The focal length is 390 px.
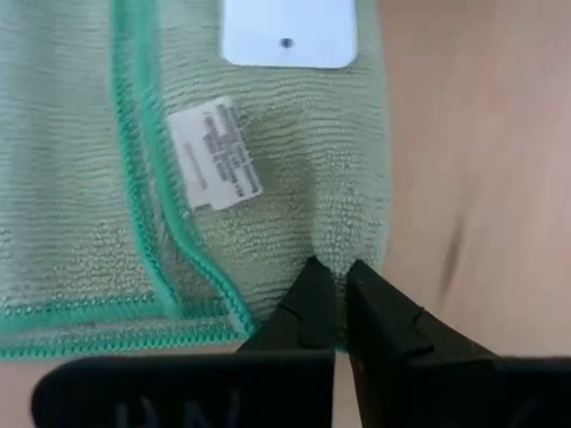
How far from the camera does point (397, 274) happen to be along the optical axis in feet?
0.35

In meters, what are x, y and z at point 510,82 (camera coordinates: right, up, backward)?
(0.068, 0.040, -0.113)

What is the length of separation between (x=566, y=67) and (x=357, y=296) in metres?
0.10

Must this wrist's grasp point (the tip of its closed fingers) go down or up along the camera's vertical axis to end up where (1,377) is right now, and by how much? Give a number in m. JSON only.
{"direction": "down", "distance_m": 0.022}

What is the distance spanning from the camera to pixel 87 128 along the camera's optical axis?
11.3cm

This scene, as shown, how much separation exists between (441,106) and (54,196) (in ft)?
0.37

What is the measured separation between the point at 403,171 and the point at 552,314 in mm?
60

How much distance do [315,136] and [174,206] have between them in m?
0.04

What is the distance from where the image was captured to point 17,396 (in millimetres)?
100

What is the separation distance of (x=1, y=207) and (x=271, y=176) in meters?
0.07

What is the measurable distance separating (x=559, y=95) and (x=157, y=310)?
0.13m

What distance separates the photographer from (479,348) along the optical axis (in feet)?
0.20

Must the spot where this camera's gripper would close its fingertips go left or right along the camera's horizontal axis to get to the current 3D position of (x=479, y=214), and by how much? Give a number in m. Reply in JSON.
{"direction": "right", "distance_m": 0.042}

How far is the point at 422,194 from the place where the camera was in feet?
0.36

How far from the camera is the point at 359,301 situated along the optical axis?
8.0 cm

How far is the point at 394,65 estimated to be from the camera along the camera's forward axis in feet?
0.37

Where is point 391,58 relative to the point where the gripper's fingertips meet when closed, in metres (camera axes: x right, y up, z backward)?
(0.017, 0.066, -0.003)

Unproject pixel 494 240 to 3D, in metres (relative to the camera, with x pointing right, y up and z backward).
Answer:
(0.060, -0.008, -0.108)

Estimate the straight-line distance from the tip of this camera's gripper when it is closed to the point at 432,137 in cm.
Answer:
5.1

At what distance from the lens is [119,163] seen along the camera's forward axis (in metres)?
0.11

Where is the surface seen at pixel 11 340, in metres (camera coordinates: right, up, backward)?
(-0.071, -0.033, -0.102)

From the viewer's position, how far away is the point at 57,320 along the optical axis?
0.339 ft
